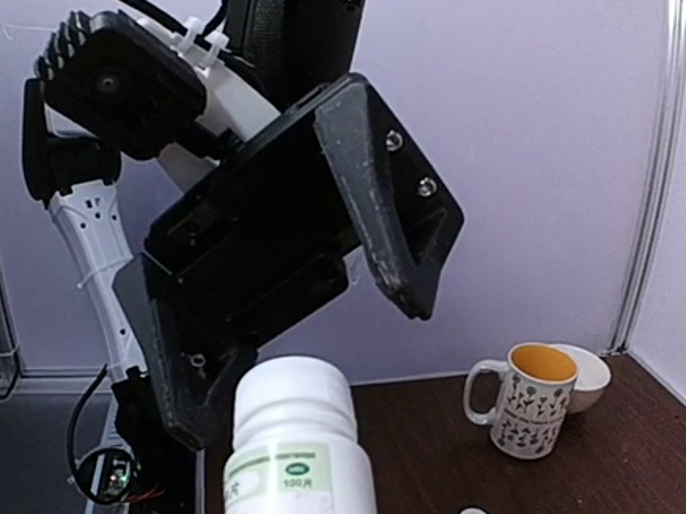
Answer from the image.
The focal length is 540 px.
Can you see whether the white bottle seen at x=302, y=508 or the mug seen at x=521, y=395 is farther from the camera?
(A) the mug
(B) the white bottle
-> (A) the mug
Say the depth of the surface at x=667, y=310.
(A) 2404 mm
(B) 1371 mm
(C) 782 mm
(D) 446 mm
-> (C) 782 mm
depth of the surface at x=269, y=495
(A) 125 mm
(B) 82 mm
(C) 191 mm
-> (B) 82 mm
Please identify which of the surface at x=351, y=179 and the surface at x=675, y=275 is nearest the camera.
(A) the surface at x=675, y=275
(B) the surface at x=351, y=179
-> (B) the surface at x=351, y=179
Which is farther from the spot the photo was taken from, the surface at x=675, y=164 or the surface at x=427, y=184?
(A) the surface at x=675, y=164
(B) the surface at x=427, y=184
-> (A) the surface at x=675, y=164
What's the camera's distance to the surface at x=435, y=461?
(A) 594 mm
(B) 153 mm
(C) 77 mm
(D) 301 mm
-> (A) 594 mm
